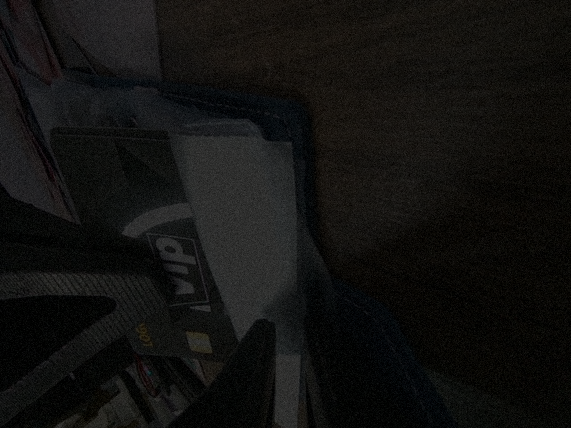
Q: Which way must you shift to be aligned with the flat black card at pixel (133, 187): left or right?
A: Left
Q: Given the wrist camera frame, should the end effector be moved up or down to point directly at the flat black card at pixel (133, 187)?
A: Up
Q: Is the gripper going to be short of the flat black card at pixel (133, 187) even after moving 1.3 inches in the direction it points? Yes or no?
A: No
